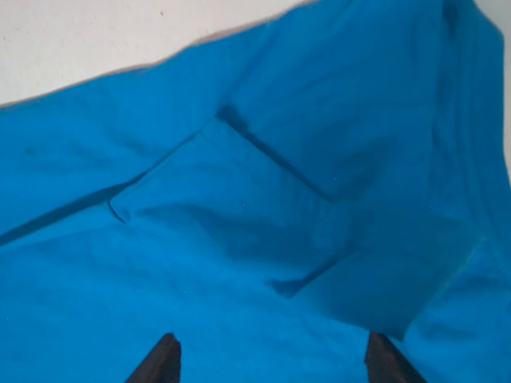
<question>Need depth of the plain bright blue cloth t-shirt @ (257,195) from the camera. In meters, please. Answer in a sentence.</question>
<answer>The plain bright blue cloth t-shirt @ (257,195) is at a depth of 0.178 m.</answer>
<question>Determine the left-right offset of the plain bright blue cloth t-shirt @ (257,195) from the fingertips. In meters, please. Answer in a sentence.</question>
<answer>Laterally, the plain bright blue cloth t-shirt @ (257,195) lies away from the gripper tips by 0.005 m left.</answer>
